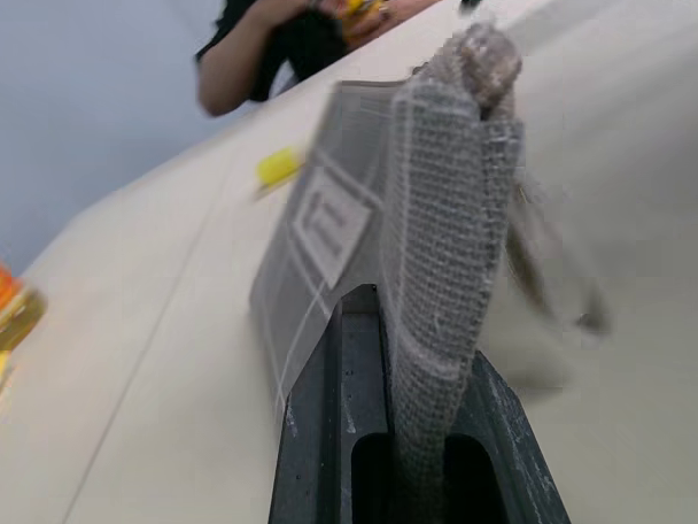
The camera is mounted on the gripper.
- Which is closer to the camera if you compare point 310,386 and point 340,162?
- point 310,386
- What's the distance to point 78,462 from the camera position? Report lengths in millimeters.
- 230 mm
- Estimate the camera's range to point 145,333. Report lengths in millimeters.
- 298 mm
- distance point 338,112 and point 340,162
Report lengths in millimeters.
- 29 mm
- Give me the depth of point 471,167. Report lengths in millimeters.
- 57 mm
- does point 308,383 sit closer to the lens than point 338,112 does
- yep
